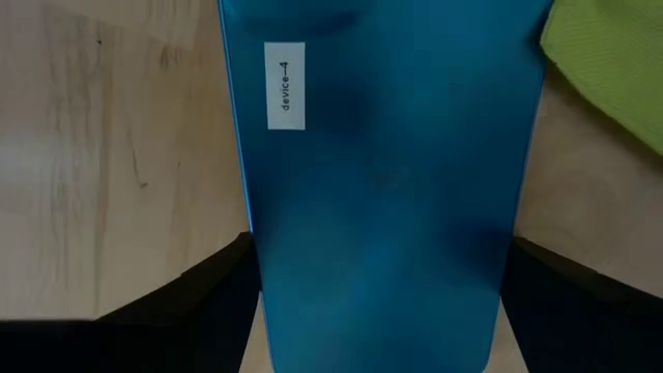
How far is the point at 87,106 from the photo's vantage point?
0.304 feet

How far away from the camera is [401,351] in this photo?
109 millimetres

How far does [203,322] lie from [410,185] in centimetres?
5.8

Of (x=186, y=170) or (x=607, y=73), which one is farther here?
(x=186, y=170)

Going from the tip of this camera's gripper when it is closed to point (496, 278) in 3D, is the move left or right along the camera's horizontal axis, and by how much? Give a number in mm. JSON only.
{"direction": "right", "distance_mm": 36}

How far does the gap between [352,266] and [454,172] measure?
0.04 meters

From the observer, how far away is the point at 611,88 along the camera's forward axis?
7.6 cm

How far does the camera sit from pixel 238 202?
10.1cm

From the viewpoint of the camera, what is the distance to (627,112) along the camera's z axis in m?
0.08

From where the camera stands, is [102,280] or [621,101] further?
[102,280]

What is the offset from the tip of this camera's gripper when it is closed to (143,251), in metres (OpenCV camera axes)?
(-0.074, 0.002, 0.002)

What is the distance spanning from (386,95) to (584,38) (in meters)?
0.04

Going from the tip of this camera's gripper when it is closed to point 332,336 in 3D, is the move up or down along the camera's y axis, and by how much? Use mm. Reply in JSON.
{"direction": "down", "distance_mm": 28}

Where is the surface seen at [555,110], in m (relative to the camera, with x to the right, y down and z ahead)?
(0.056, -0.020, 0.083)

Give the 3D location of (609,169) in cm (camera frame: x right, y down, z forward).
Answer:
(7.3, -0.5, 8.8)

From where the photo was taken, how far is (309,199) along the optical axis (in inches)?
3.51

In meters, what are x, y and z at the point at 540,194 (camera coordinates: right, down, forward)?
(0.057, 0.001, 0.093)

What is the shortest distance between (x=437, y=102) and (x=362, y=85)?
1.8 centimetres

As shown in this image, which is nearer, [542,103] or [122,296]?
[542,103]

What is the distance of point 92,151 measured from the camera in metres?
0.10

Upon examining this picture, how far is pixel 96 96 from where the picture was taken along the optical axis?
0.09 metres

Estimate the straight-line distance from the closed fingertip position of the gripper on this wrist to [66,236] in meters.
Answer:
0.10

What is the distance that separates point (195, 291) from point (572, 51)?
96 millimetres

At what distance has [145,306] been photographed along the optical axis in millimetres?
61
